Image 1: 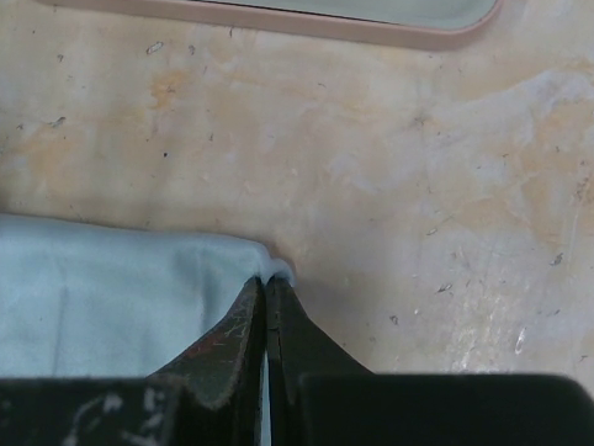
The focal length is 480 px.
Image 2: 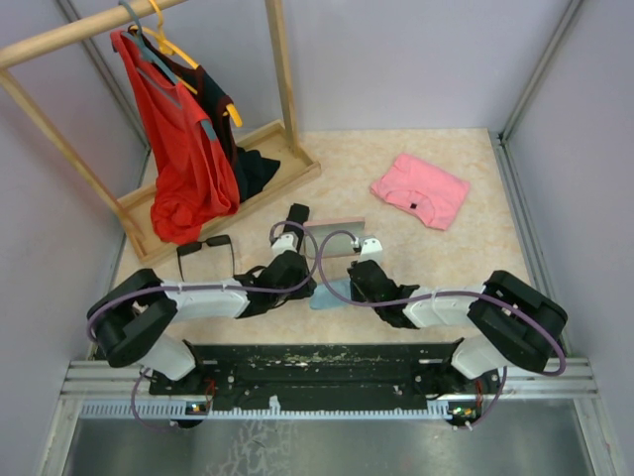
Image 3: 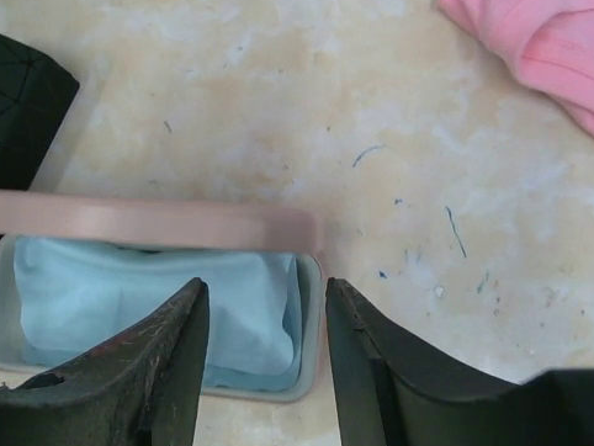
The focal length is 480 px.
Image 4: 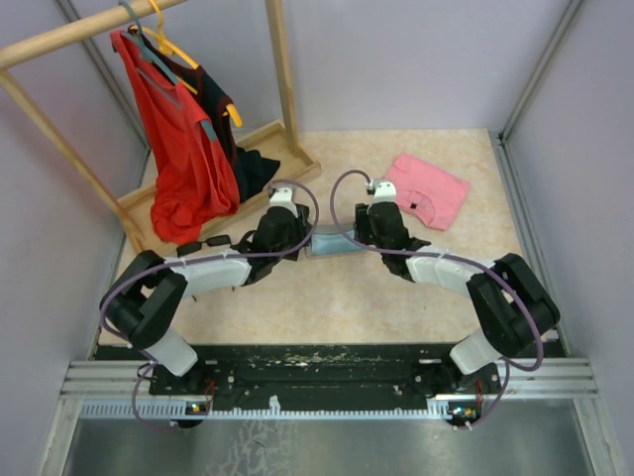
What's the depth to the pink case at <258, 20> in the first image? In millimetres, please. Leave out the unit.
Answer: 152
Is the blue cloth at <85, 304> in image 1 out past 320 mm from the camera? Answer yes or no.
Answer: no
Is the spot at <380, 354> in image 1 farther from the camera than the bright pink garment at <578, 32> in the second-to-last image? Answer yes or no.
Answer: no
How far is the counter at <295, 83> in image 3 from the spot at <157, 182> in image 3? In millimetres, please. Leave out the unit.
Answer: 87
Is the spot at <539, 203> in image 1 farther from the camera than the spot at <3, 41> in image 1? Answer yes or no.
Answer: no
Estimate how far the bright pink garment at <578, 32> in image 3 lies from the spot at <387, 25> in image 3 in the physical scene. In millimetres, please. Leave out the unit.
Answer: 86
